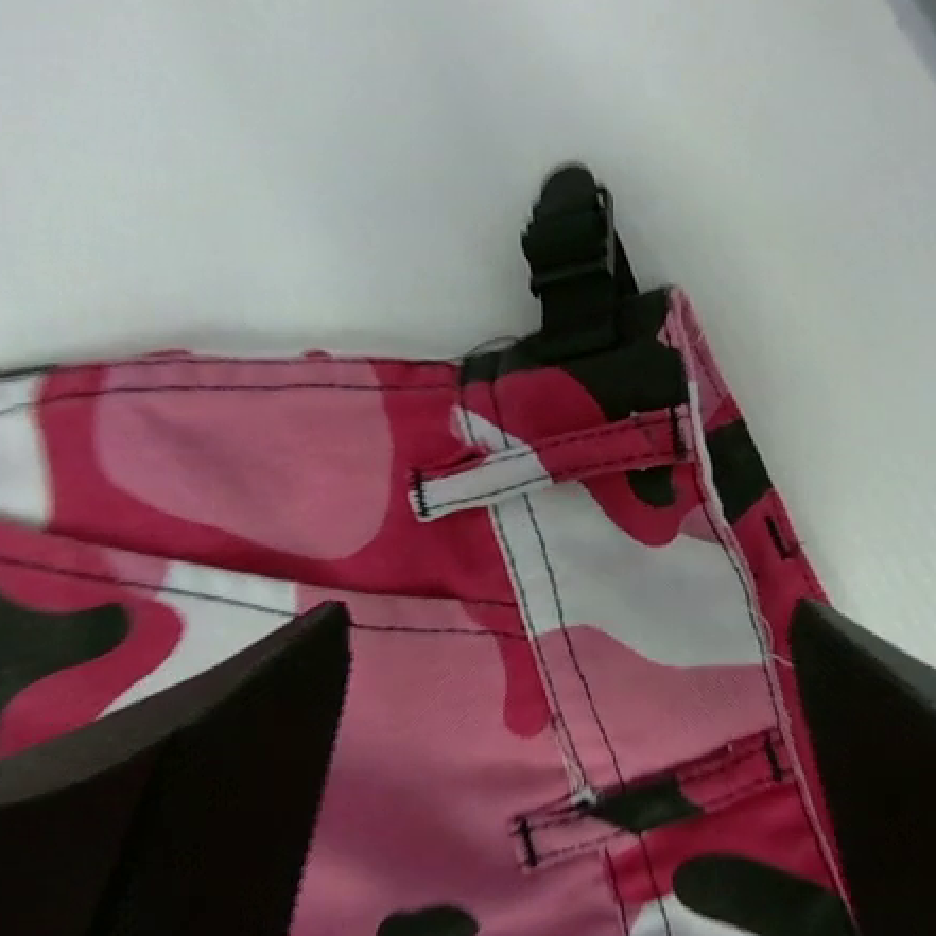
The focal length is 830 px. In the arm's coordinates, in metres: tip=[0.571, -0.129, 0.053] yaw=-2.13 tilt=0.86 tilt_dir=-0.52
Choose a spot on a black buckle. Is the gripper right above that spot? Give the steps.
Black buckle: pixel (578, 240)
Spot straight below the gripper: (570, 609)
Error right in the picture ≈ 0.002 m
Error up in the picture ≈ 0.073 m
Picture right, in the arm's axes = (cos(yaw), sin(yaw)) = (cos(-2.13), sin(-2.13)) = (-0.531, -0.848)
Picture up, in the arm's axes = (-sin(yaw), cos(yaw)) = (0.848, -0.531)
Move = error right × picture right + error up × picture up = 0.002 × (-0.531, -0.848) + 0.073 × (0.848, -0.531) = (0.061, -0.040) m
Goal = tip + move = (0.571, -0.129) + (0.061, -0.040) = (0.632, -0.169) m
Distance to move = √(0.061² + (-0.040)²) = 0.073 m
Lined up (within 0.02 m)? 0.073 ≥ 0.02, so no
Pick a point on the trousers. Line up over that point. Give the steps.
Trousers: pixel (601, 635)
Spot straight below the gripper: (570, 609)
Error right in the picture ≈ 0.006 m
Error up in the picture ≈ -0.006 m
Picture right, in the arm's axes = (cos(yaw), sin(yaw)) = (cos(-2.13), sin(-2.13)) = (-0.531, -0.848)
Picture up, in the arm's axes = (-sin(yaw), cos(yaw)) = (0.848, -0.531)
Move = error right × picture right + error up × picture up = 0.006 × (-0.531, -0.848) + (-0.006) × (0.848, -0.531) = (-0.008, -0.002) m
Goal = tip + move = (0.571, -0.129) + (-0.008, -0.002) = (0.563, -0.131) m
Distance to move = √((-0.008)² + (-0.002)²) = 0.008 m
Lined up before moving (within 0.02 m)? 0.008 < 0.02, so yes
